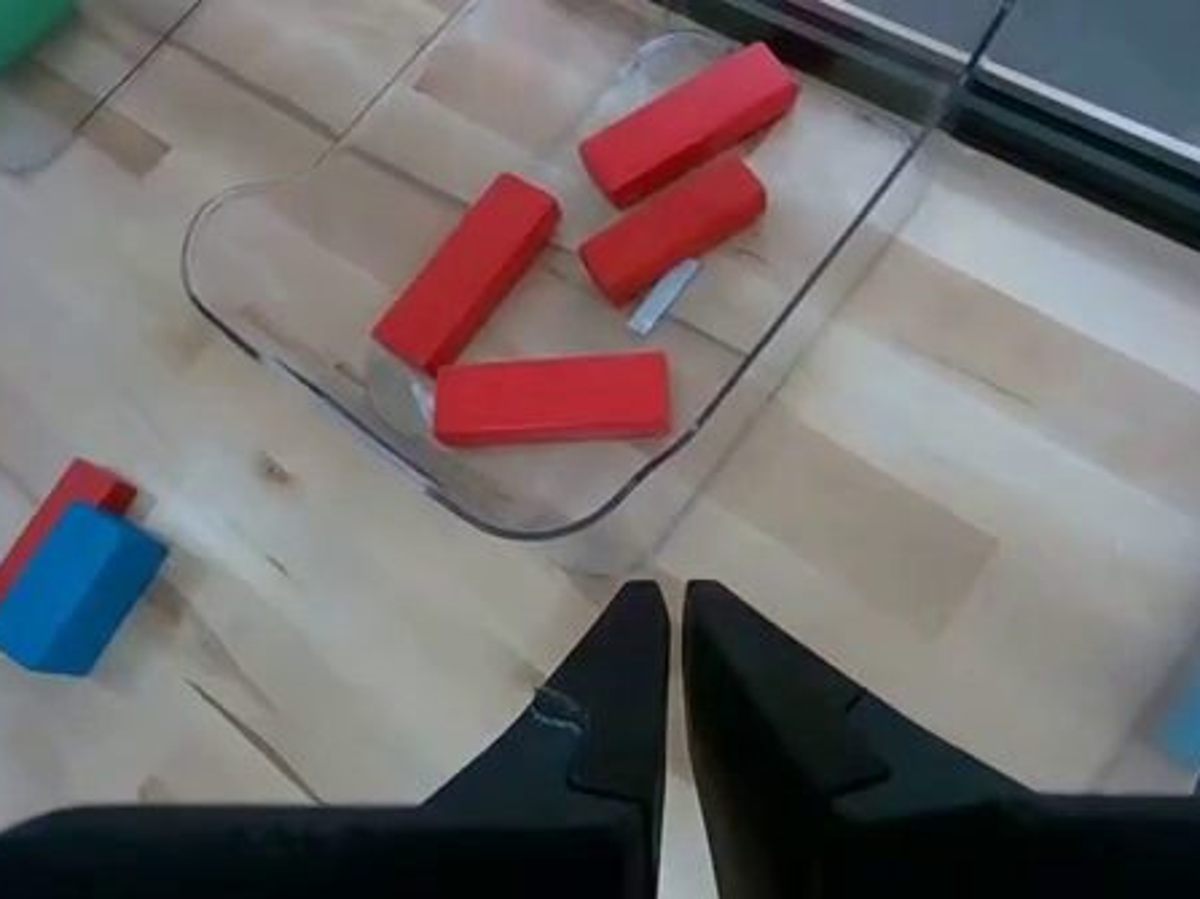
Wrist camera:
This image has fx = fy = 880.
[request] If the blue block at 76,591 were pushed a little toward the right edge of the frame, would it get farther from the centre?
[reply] no
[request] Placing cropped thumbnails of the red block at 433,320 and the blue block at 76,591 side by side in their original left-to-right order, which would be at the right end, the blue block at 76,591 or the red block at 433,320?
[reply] the red block
